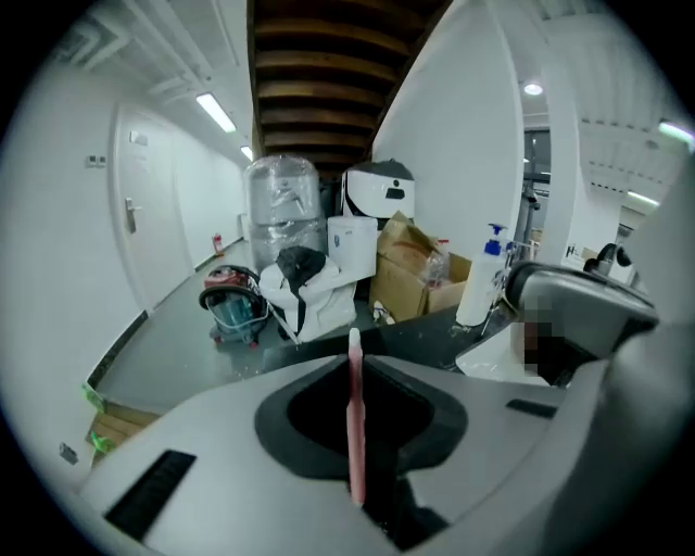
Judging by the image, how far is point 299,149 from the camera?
154.3 cm

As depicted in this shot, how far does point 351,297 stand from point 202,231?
2.653 m

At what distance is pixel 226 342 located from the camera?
0.861 metres

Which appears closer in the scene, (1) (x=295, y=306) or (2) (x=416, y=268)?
(1) (x=295, y=306)

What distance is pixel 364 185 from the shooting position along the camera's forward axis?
3.371 ft

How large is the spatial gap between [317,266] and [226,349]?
2.599 ft

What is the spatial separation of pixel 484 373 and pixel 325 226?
3.803 ft

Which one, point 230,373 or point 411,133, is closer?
point 230,373

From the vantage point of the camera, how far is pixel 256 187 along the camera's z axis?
2.817 feet

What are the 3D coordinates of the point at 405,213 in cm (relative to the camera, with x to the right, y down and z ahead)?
(42.2, -47.0, 115.0)

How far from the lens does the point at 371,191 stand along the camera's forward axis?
1.027 meters

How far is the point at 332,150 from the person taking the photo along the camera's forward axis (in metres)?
1.643

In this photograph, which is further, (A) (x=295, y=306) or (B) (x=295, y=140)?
(B) (x=295, y=140)

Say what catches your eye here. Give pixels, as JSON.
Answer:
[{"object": "pink toothbrush", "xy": [354, 434]}]

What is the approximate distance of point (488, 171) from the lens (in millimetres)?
654

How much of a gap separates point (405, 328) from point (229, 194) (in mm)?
4190

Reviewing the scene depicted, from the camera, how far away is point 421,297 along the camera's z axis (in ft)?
2.032

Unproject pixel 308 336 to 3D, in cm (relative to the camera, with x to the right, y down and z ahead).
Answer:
(-23.6, 35.3, 91.1)
